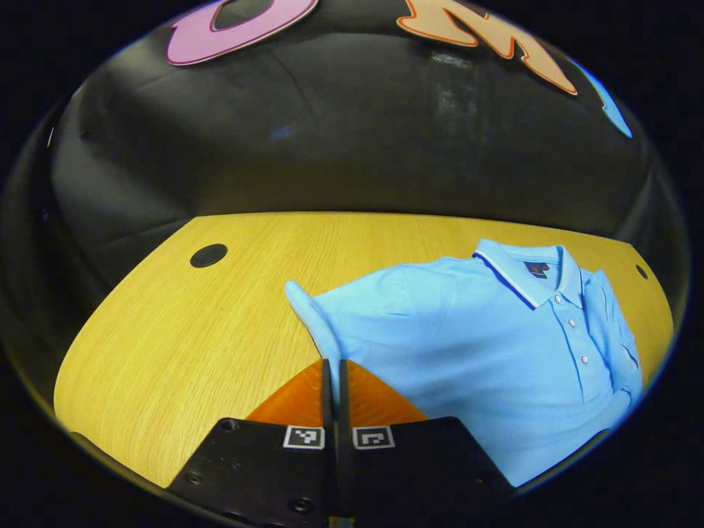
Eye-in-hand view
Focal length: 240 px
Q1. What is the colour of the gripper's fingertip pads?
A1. The fingertip pads are orange.

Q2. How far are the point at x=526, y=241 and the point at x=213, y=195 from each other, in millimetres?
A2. 490 mm.

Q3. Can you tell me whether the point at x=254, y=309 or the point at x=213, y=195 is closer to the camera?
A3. The point at x=254, y=309.

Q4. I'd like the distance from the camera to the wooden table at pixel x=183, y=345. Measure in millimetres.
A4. 146 mm.

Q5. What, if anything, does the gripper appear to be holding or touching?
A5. The gripper appears to be at the edge of a shirt sleeve, possibly gripping it.

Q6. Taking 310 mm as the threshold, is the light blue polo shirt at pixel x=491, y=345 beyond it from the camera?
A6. No.

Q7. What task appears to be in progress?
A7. Handling a garment, possibly folding it

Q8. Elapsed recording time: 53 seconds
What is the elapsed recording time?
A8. 53 seconds

